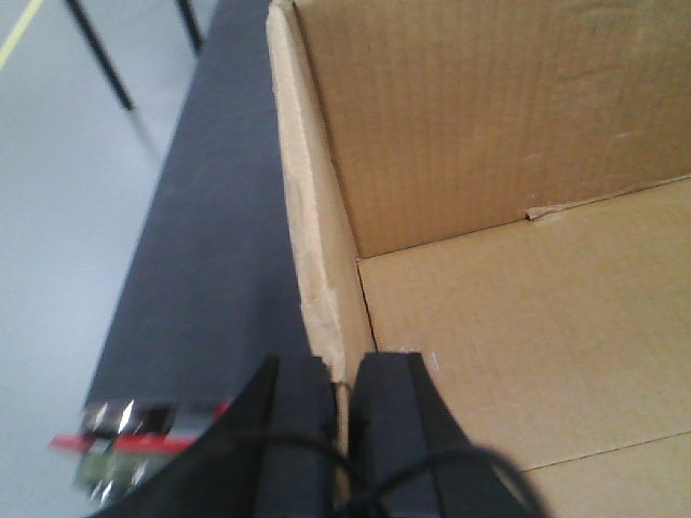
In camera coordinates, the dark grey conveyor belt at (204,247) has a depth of 21.5 inches.
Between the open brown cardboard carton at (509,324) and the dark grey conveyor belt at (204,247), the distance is 13.2 inches.
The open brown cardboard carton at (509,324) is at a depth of 12.0 inches.
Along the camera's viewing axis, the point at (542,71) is 10.0 inches out.
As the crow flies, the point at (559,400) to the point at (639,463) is 1.7 inches.
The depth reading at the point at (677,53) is 10.2 inches.
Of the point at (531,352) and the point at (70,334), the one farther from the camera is the point at (70,334).
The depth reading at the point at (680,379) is 10.9 inches.
